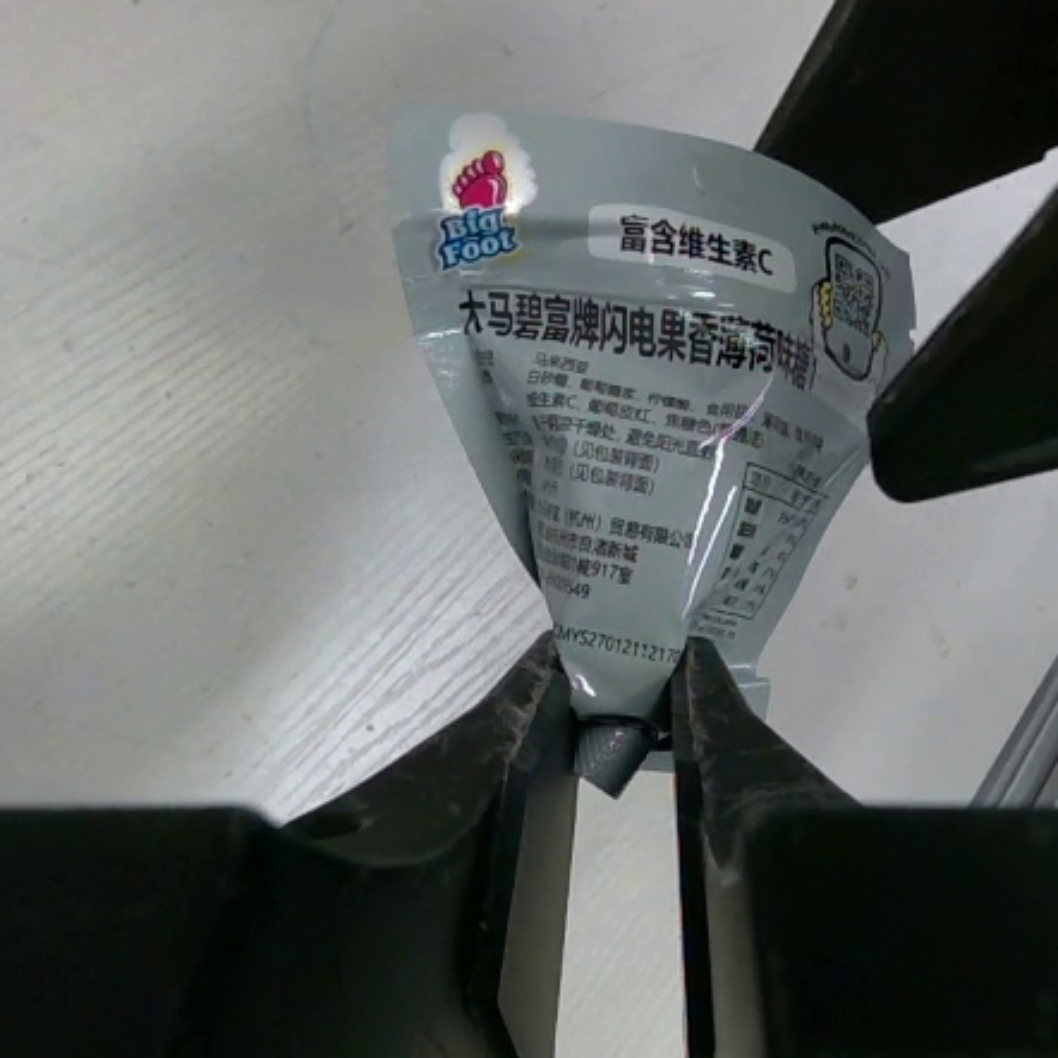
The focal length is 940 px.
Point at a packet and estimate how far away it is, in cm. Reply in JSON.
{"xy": [661, 326], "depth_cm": 12.5}
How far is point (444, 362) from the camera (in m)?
0.132
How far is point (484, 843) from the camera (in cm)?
7.1
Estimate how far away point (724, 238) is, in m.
0.128
